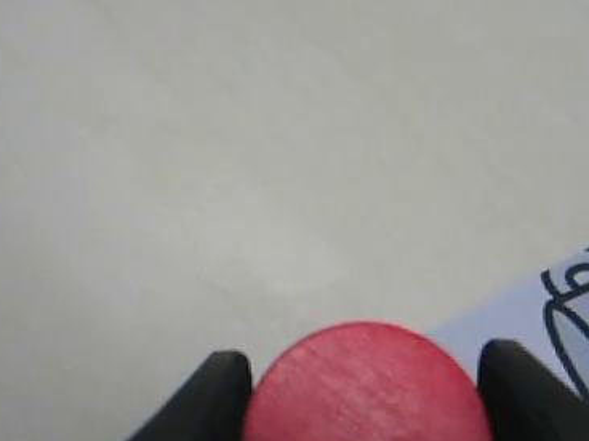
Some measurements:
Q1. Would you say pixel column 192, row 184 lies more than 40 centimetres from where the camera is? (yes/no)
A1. no

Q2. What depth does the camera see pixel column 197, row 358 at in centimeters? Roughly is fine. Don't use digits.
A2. sixteen centimetres

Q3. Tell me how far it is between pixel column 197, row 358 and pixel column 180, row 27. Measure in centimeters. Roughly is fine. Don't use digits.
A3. eight centimetres

